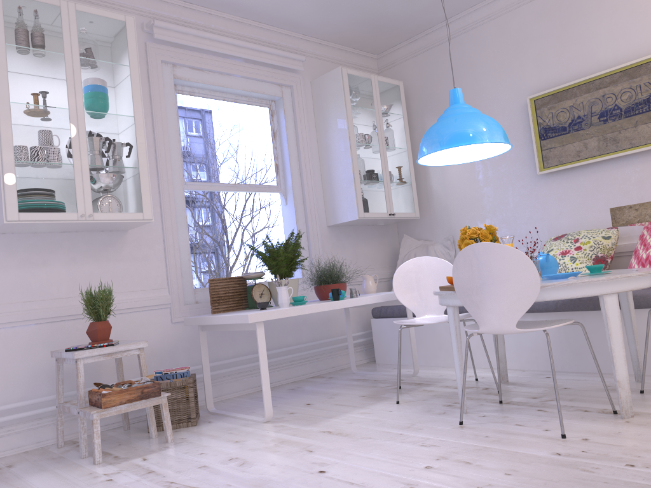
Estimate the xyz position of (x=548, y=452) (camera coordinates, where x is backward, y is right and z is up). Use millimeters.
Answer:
(-2162, 855, -801)

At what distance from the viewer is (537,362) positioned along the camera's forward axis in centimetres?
377

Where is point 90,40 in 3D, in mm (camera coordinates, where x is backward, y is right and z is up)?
(-3338, -1391, 1203)

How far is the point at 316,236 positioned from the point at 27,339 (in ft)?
7.81

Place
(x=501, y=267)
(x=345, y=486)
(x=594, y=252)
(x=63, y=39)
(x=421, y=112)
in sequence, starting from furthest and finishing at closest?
(x=421, y=112), (x=594, y=252), (x=63, y=39), (x=501, y=267), (x=345, y=486)

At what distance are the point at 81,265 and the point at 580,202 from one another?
11.7 feet

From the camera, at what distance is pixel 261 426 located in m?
3.09

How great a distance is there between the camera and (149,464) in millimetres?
2604

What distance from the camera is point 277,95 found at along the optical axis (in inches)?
190

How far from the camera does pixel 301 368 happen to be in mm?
4566

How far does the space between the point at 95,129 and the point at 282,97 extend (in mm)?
1938

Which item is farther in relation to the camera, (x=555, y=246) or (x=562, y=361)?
(x=555, y=246)

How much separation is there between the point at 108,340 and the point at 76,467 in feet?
2.15

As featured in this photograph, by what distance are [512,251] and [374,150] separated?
264 centimetres

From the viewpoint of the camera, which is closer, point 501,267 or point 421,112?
point 501,267

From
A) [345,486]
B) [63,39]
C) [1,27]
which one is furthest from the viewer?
[63,39]

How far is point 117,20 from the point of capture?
347cm

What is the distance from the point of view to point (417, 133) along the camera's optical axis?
538cm

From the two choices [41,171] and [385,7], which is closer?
[41,171]

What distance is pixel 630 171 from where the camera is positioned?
399 cm

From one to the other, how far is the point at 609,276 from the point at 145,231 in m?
2.83

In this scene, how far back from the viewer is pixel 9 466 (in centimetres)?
286

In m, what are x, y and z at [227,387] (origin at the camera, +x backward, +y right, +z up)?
(-4.09, -0.71, -1.04)
